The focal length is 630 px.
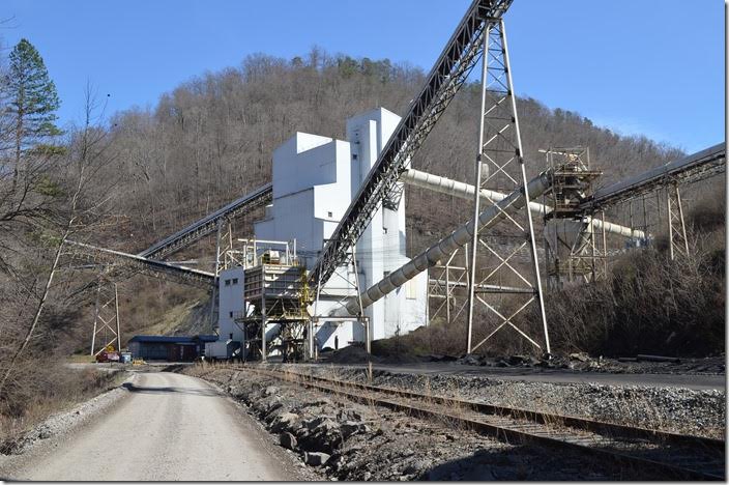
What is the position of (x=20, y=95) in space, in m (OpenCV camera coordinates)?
(-8.84, -3.76, 16.12)

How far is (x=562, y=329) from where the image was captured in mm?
27891

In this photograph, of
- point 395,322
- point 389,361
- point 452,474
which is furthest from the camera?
point 395,322

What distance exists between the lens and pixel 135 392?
22.5m

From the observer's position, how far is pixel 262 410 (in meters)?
16.5

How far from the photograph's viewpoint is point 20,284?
17672 mm

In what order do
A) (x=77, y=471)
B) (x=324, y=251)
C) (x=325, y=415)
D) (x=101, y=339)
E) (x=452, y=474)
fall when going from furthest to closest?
(x=101, y=339)
(x=324, y=251)
(x=325, y=415)
(x=77, y=471)
(x=452, y=474)

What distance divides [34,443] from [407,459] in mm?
7250

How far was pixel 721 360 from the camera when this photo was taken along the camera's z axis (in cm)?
1853

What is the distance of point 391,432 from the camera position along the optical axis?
9969mm

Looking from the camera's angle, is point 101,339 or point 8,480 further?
point 101,339

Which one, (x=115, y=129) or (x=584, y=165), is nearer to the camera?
(x=115, y=129)

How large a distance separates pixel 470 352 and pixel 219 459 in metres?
15.8

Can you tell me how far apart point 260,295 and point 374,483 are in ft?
110

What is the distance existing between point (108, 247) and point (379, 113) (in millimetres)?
23065

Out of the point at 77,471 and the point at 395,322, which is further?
the point at 395,322

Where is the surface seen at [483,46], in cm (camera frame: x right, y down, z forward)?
(436, -722, 2311)

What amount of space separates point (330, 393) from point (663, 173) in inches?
892

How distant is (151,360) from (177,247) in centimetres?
1077

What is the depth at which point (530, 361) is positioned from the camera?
2156cm

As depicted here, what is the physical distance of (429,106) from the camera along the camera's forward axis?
90.5 feet

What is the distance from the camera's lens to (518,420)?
10.0m

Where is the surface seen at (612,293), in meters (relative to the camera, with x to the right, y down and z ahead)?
(10.62, 2.19, 26.91)
